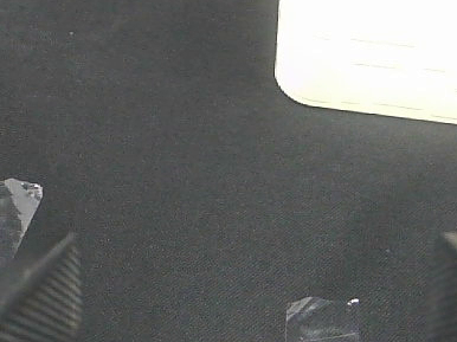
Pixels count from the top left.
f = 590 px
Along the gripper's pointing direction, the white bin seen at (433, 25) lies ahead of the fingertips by 10.9 inches.
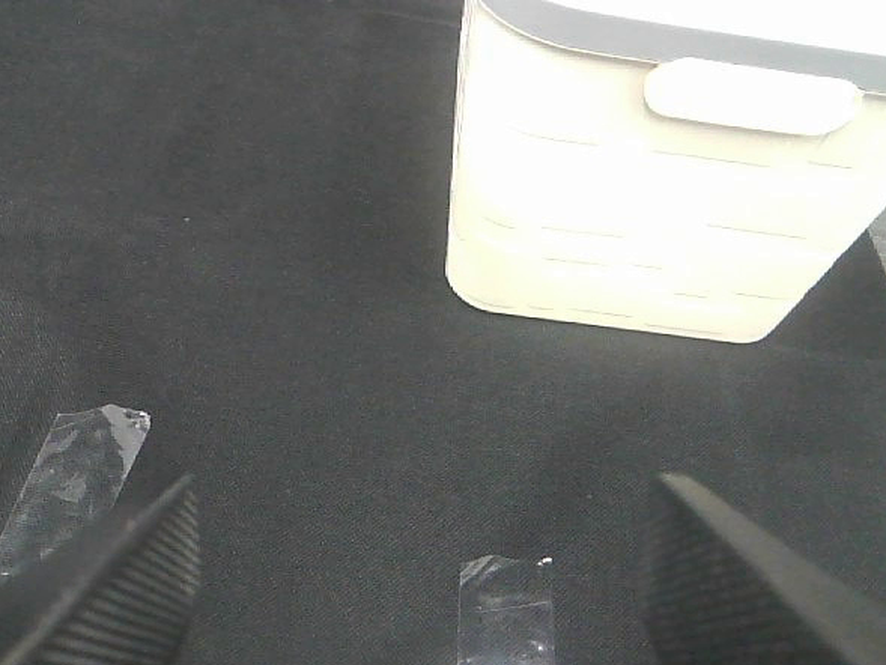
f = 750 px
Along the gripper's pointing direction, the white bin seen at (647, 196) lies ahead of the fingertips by 10.7 inches.
